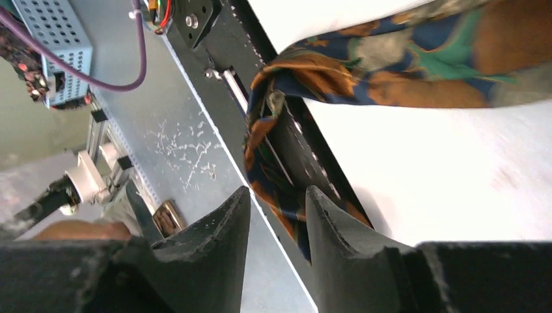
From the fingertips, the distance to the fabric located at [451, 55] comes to 0.12 meters.
